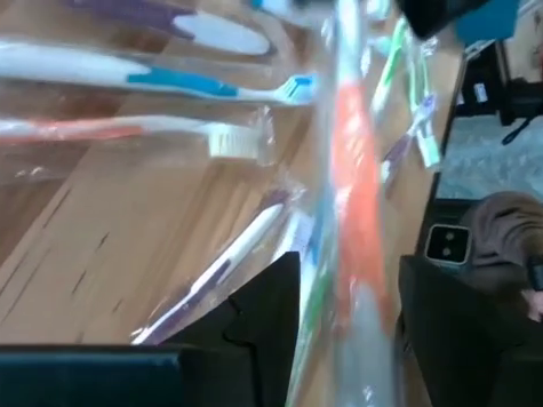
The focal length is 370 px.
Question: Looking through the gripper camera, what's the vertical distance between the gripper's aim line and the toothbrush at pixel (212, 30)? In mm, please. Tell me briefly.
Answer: Approximately 75 mm up.

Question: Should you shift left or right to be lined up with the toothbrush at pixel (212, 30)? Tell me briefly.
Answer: Looks like left.

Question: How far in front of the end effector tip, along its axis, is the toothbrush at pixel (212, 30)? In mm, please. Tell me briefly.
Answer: Roughly 97 mm ahead of the tips.

